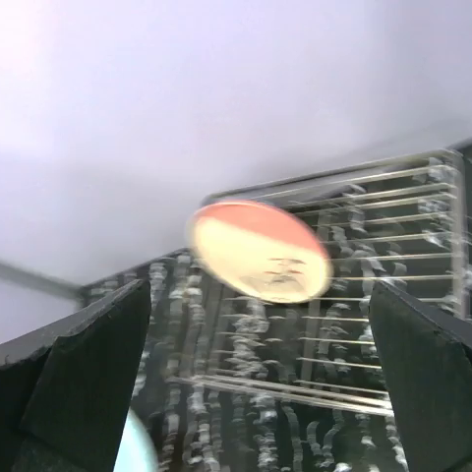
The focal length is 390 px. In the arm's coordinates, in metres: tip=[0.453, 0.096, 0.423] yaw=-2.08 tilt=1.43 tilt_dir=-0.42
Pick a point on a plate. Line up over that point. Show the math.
Plate: at (255, 246)
Spot straight below the gripper: (451, 406)
Error right in the image: about -0.187 m
Error up in the image: about 0.212 m
Image right, in the arm's axes = (cos(yaw), sin(yaw)) = (cos(-2.08), sin(-2.08)) = (-0.487, -0.873)
Image up, in the arm's axes = (-sin(yaw), cos(yaw)) = (0.873, -0.487)
Move = error right * image right + error up * image up = -0.187 * (-0.487, -0.873) + 0.212 * (0.873, -0.487) = (0.276, 0.060) m
New position = tip + move = (0.453, 0.096) + (0.276, 0.060) = (0.729, 0.156) m
Length of the move = sqrt(0.276^2 + 0.060^2) = 0.282 m
Lined up before moving (within 0.02 m)? 0.282 >= 0.02, so no
